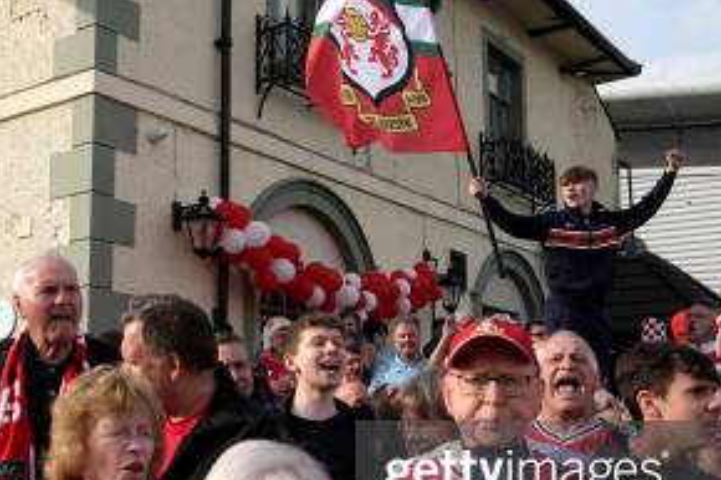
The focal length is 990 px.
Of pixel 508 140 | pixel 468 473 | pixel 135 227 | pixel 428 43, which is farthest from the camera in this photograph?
pixel 508 140

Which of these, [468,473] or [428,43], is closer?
[468,473]

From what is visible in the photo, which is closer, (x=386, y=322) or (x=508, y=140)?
(x=386, y=322)

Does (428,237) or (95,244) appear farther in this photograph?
(428,237)

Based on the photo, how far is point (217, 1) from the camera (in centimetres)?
1011

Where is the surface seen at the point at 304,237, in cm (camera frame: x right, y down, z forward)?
(-63, -2, 1106)

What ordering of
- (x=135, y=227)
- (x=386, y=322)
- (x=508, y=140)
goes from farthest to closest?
(x=508, y=140) > (x=386, y=322) > (x=135, y=227)

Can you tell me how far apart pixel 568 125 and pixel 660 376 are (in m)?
13.4

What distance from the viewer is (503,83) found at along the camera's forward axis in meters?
15.4

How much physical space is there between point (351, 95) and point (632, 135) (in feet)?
56.5

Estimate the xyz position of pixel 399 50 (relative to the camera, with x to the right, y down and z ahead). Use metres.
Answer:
(0.25, -1.33, 7.32)

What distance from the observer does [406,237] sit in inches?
495

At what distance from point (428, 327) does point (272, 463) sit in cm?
1072

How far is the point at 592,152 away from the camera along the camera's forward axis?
57.6ft

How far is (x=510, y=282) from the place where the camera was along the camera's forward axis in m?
15.1

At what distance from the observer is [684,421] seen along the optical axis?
3.64 metres

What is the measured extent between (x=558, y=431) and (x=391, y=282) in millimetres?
7942

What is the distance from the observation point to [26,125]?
888 centimetres

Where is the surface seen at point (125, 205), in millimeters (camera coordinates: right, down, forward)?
(-2066, -314, 8619)

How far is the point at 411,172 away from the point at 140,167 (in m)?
4.76

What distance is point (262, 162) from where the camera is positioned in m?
10.4

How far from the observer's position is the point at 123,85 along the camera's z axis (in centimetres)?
877

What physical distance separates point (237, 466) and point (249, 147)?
8.30 m
